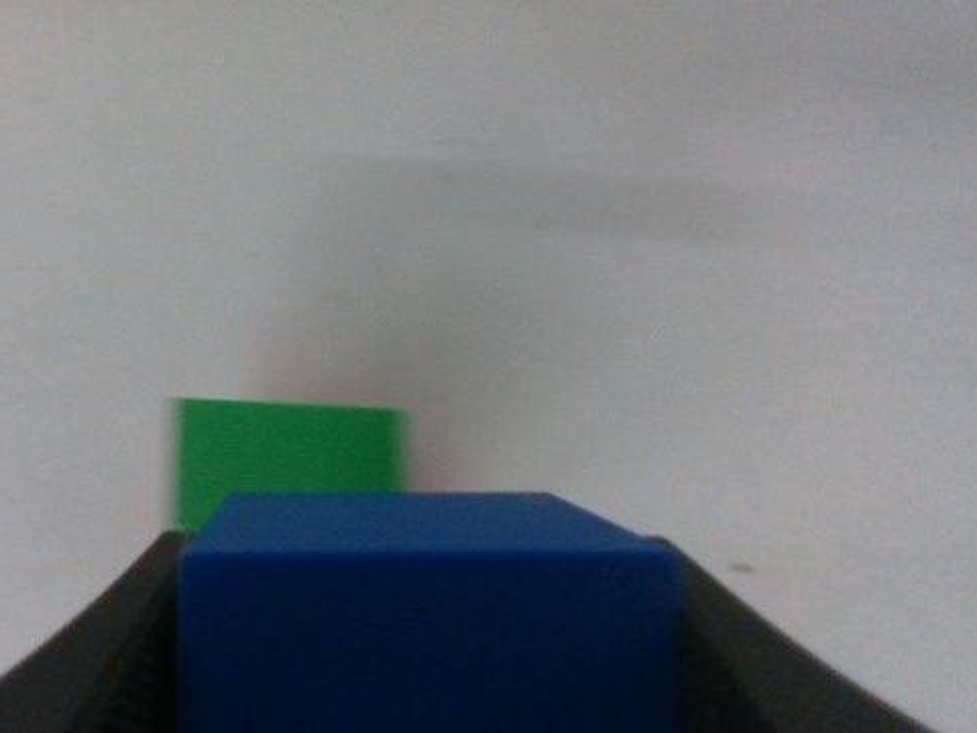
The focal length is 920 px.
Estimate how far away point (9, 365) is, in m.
0.301
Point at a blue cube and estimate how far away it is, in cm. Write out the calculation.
Position in the image: (391, 611)
Opposite edges: (180, 612), (676, 612)
Size in pixels = 676 - 180 = 496 px
Real size: about 5.4 cm
Depth = focal length * real size / size in pixels = 920 * 5.4 / 496 = 10.0 cm
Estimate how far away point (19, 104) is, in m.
0.318
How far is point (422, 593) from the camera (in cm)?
11.0
